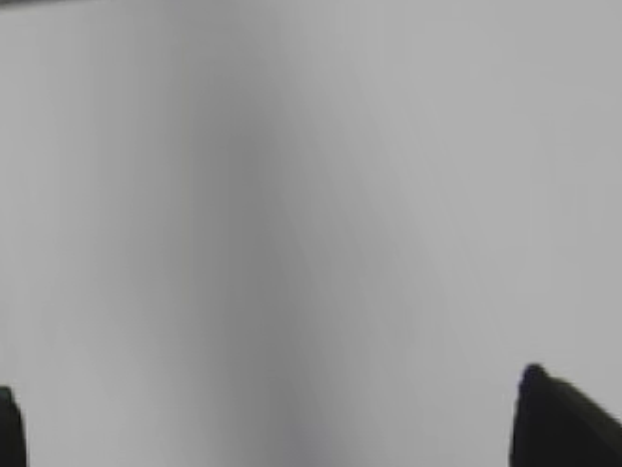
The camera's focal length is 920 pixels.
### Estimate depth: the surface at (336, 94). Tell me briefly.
Close to 16.9 inches.

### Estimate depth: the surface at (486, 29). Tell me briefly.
Close to 17.5 inches.

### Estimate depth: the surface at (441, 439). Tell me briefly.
Close to 15.3 inches.

